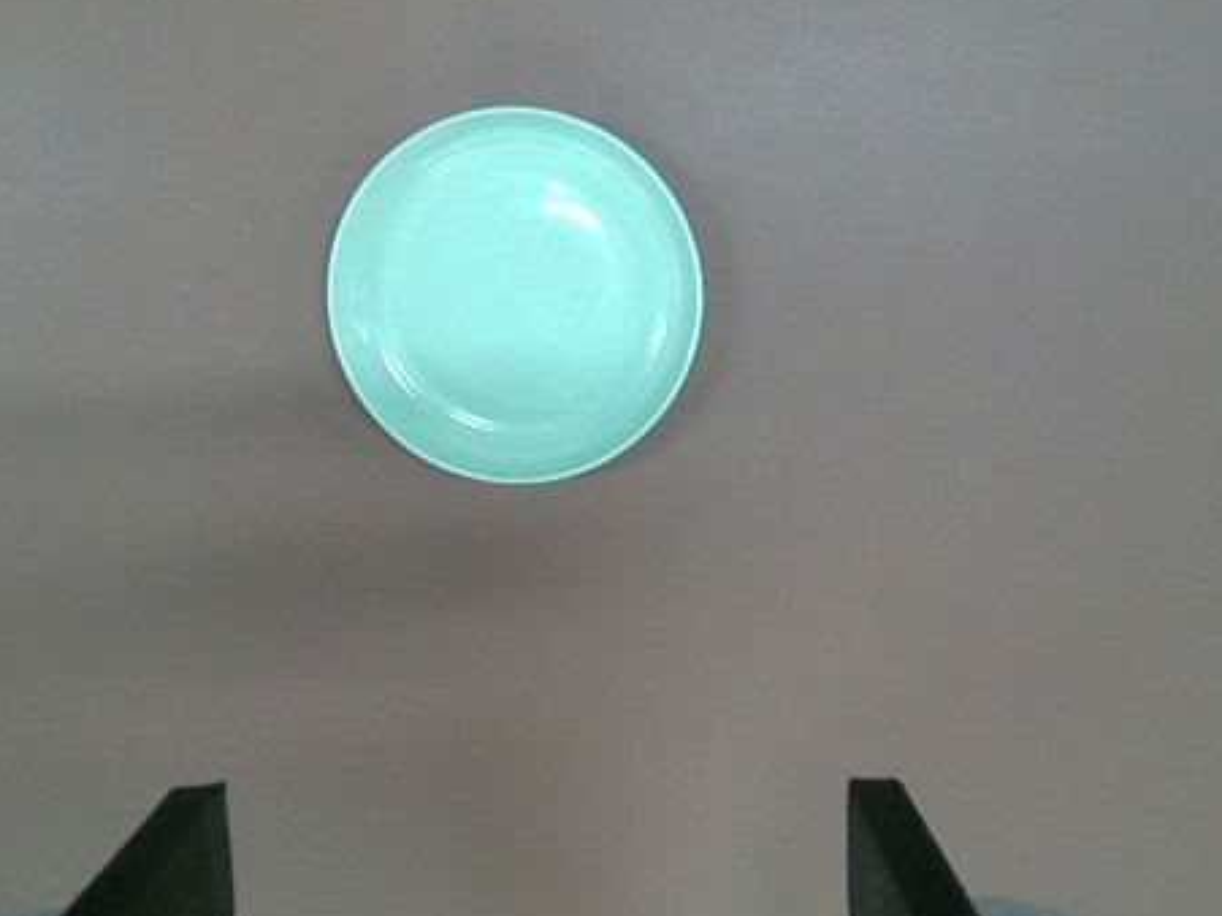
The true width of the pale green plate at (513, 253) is 197 millimeters.
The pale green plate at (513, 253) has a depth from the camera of 569 millimeters.
